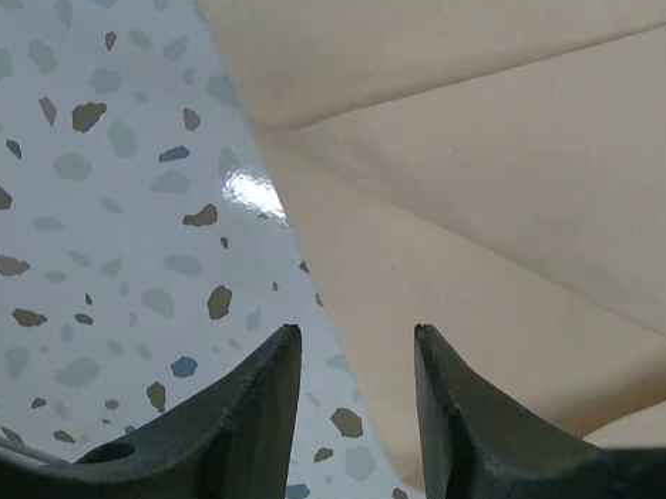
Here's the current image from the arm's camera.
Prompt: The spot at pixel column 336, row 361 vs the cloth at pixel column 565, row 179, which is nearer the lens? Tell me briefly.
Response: the cloth at pixel column 565, row 179

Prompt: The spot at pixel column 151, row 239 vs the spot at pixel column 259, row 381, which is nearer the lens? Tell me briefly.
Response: the spot at pixel column 259, row 381

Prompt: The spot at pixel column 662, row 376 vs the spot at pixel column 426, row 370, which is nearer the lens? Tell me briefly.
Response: the spot at pixel column 426, row 370

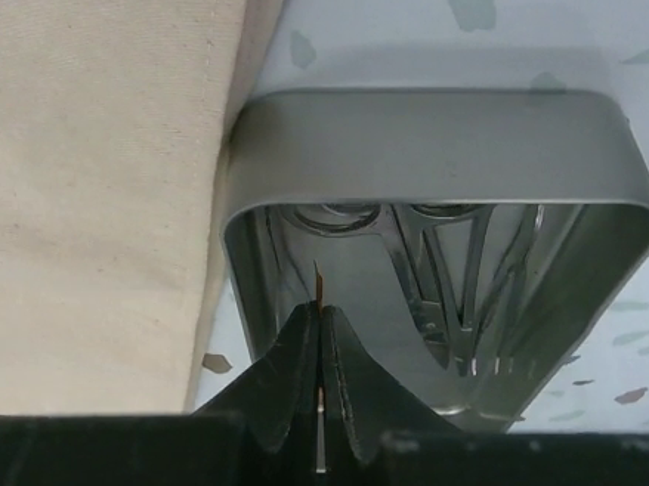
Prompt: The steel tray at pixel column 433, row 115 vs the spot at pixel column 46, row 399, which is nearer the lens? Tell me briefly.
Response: the steel tray at pixel column 433, row 115

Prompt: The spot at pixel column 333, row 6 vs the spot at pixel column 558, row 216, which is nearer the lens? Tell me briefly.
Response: the spot at pixel column 333, row 6

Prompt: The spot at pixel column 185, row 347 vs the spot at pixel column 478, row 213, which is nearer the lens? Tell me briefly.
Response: the spot at pixel column 478, row 213

